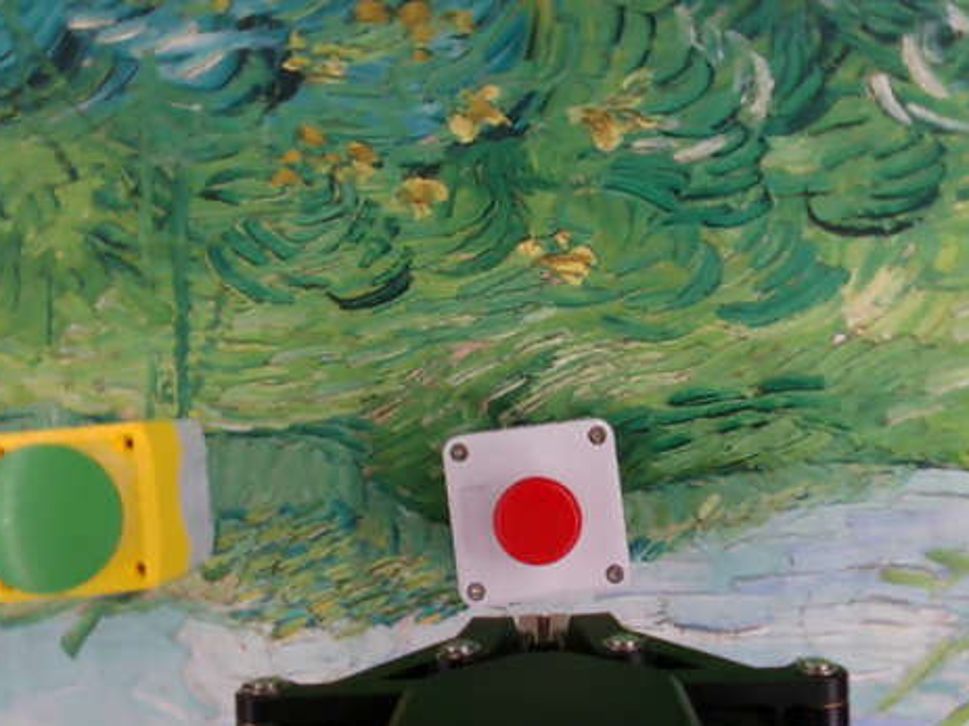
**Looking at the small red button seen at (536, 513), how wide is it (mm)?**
The span of the small red button seen at (536, 513) from edge to edge is 34 millimeters.

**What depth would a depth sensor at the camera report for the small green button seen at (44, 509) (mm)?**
From the lens, the small green button seen at (44, 509) is about 376 millimeters away.

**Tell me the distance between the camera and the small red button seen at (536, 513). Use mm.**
The photo places the small red button seen at (536, 513) at a depth of 371 millimeters.

